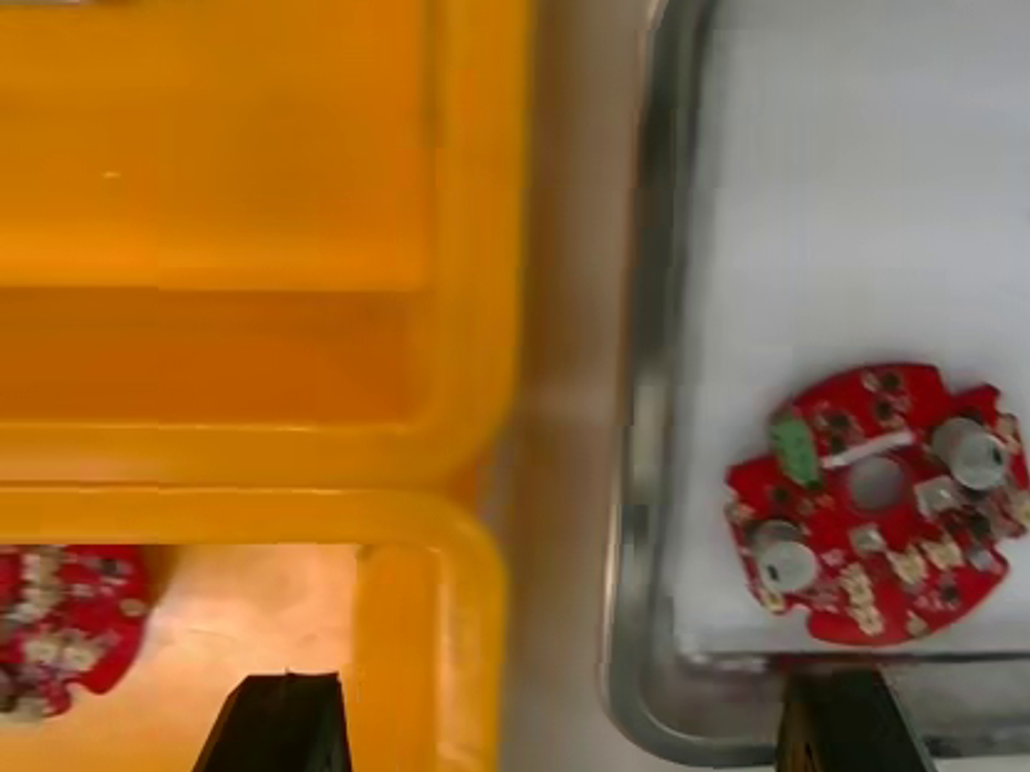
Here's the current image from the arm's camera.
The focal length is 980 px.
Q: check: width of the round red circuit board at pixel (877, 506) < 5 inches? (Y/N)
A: Y.
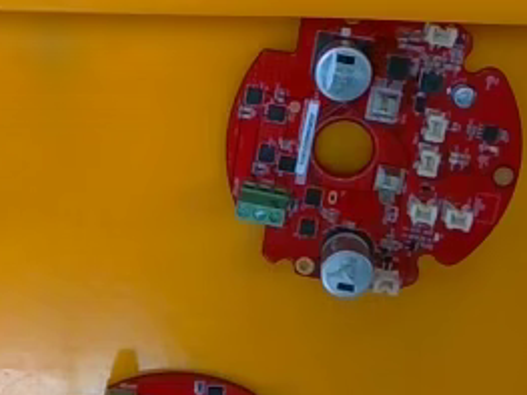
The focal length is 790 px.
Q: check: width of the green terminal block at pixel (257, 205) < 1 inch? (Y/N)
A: Y.
